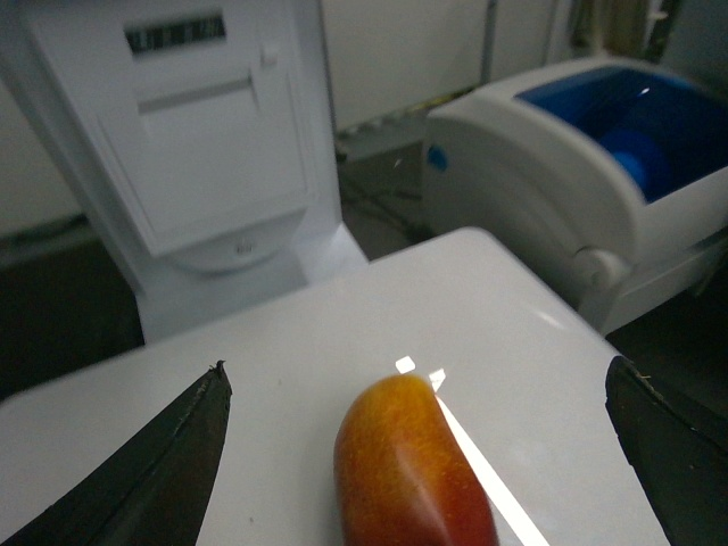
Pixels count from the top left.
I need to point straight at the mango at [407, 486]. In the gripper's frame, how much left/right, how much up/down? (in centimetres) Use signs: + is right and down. 0.3, 8.2
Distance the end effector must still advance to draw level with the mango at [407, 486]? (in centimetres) 3.3
